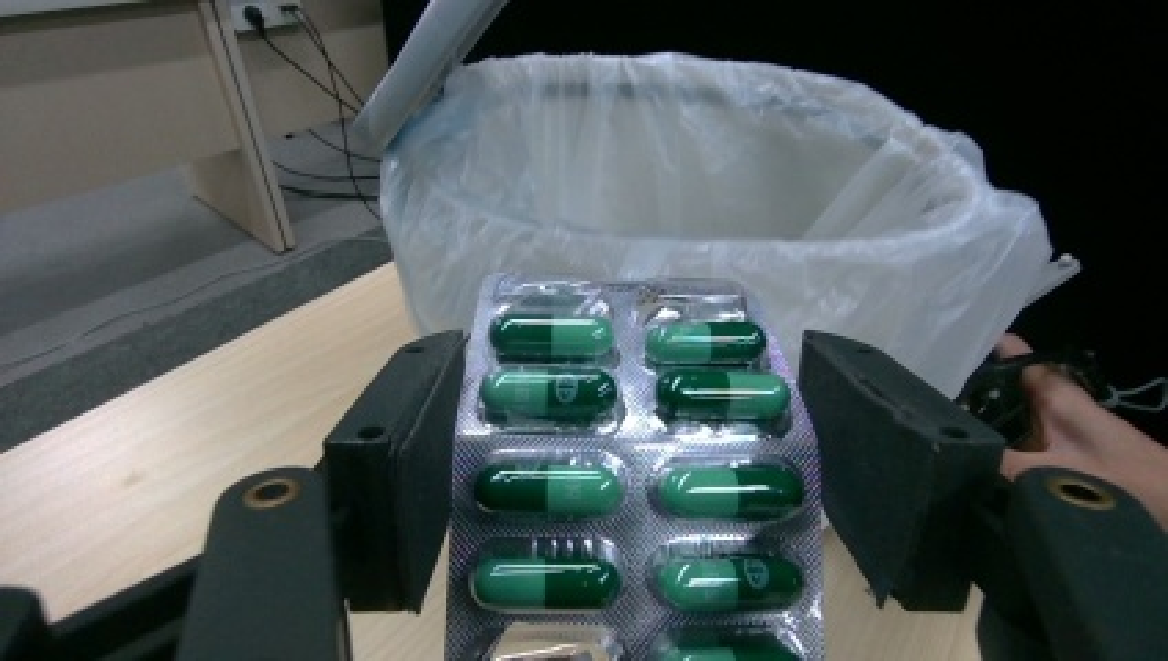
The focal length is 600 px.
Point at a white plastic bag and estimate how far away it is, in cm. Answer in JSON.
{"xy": [717, 180], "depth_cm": 33.0}
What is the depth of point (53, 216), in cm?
186.7
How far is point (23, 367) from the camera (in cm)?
137.4
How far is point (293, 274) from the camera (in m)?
1.712
